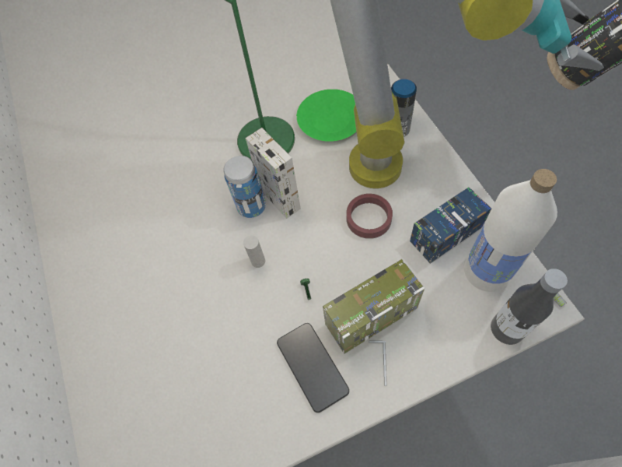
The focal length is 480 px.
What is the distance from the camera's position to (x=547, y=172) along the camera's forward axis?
25.79 inches

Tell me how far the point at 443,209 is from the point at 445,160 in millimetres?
191

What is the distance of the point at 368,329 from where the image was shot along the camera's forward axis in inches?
32.39

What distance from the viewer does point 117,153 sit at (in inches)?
44.47

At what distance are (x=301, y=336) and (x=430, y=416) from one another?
2.273ft

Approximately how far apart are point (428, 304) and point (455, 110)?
1231 millimetres

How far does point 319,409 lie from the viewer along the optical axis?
81.7 cm

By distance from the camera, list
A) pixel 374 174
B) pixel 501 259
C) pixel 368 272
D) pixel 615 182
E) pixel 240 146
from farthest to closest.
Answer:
pixel 615 182 → pixel 240 146 → pixel 374 174 → pixel 368 272 → pixel 501 259

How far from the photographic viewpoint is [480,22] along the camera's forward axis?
0.655m

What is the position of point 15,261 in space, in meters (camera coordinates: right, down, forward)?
(-0.551, 0.053, 0.887)

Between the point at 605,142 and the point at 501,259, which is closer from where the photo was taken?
the point at 501,259

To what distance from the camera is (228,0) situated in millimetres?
790

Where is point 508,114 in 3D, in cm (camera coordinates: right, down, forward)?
(77.6, -46.5, 187.0)

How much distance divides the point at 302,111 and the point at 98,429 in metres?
0.782

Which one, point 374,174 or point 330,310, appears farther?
point 374,174

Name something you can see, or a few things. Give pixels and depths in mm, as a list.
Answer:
- jar (244, 186): 911 mm
- box (274, 172): 869 mm
- bottle (511, 231): 712 mm

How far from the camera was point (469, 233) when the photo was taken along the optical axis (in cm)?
94.4

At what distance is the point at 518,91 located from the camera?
192.3cm
